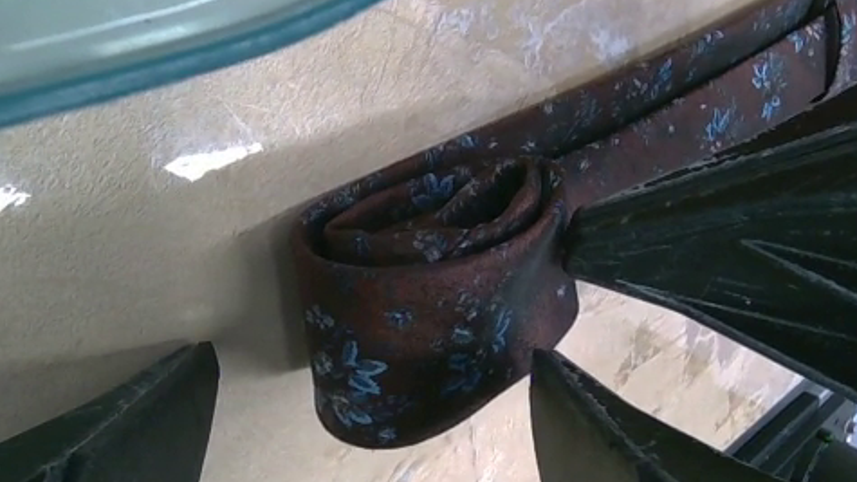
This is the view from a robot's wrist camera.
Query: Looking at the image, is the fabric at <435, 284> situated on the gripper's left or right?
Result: Right.
